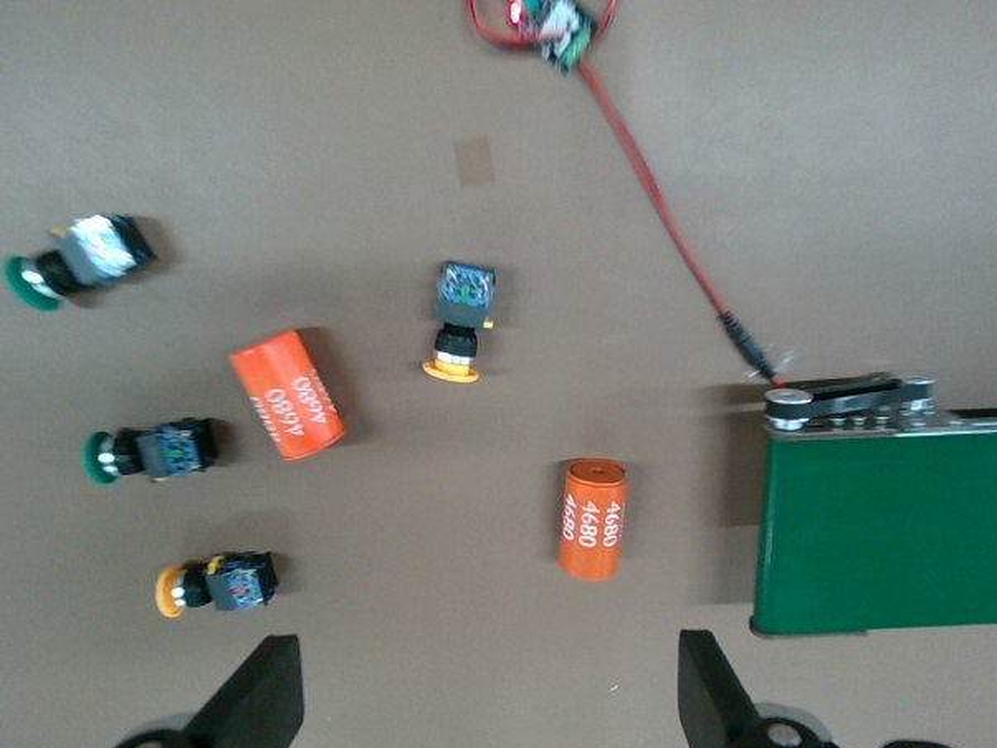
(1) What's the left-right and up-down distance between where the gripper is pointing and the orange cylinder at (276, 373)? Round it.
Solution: Left 6 in, up 2 in.
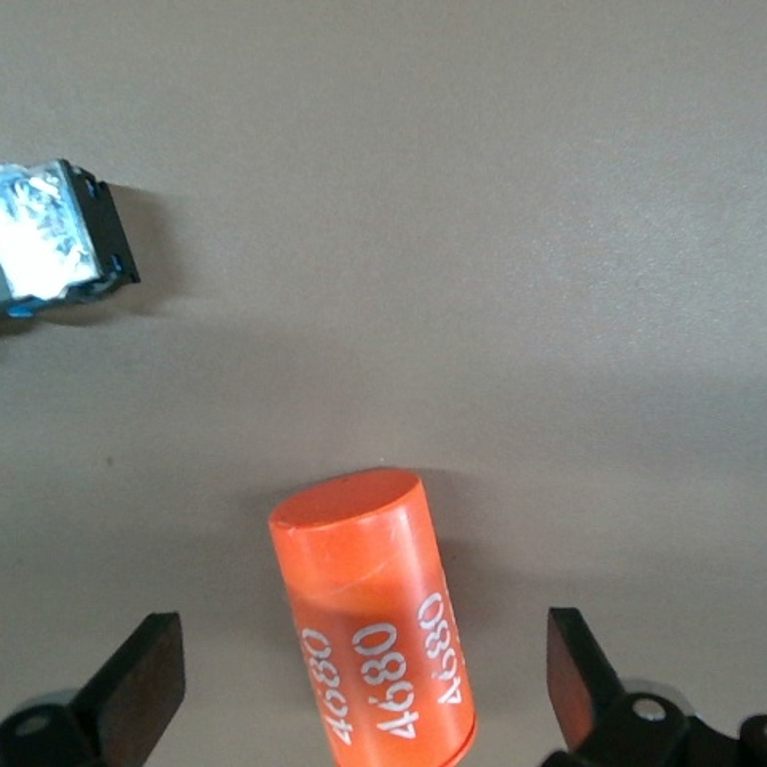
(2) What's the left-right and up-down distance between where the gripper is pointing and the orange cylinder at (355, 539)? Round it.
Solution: Left 0 in, up 1 in.
